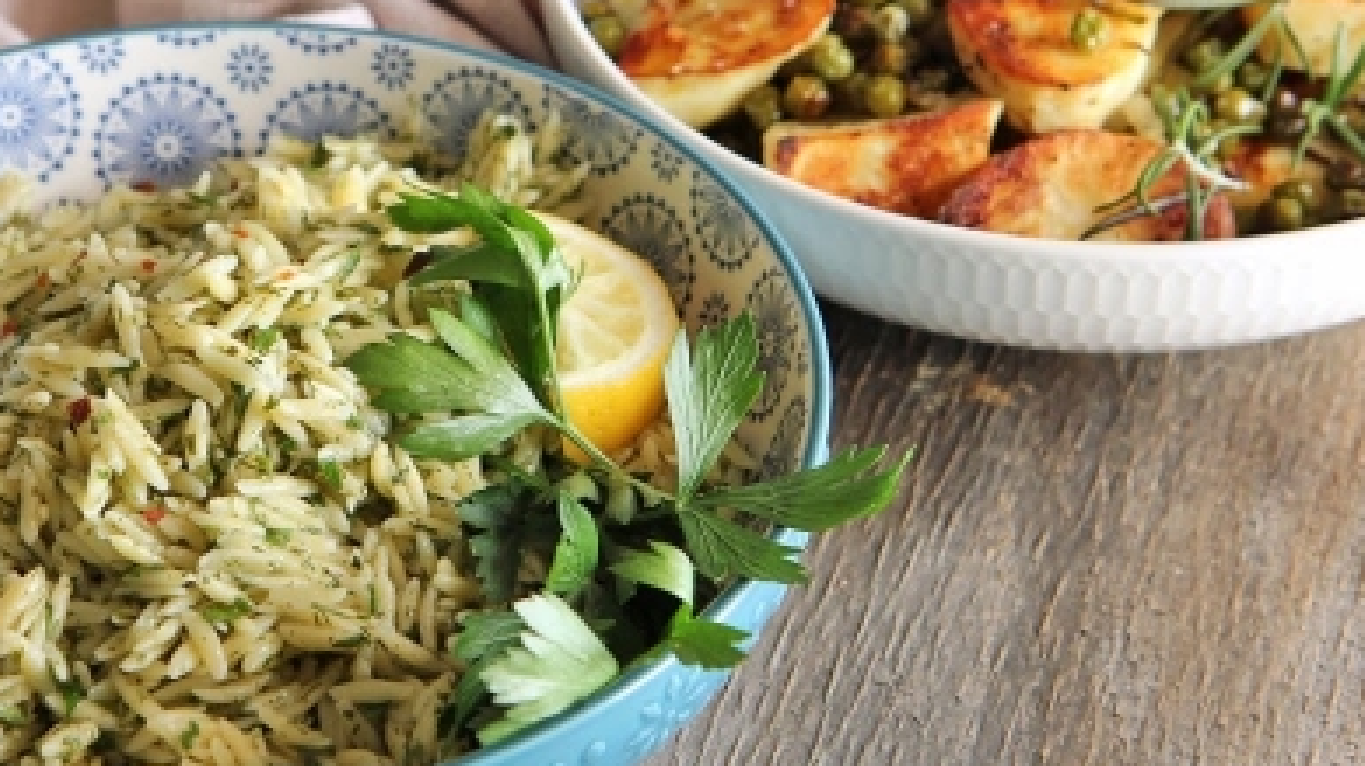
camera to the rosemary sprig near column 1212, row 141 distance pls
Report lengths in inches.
about 26.2 inches
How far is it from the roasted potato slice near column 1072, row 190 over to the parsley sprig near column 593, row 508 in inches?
about 6.2 inches
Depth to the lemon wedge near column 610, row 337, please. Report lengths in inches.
about 24.3 inches
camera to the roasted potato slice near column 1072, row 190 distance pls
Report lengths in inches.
about 26.3 inches
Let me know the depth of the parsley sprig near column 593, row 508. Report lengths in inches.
about 22.9 inches
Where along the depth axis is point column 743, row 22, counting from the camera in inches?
about 27.8 inches
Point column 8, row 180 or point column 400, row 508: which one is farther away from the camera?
point column 8, row 180
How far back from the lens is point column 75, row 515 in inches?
about 22.0 inches
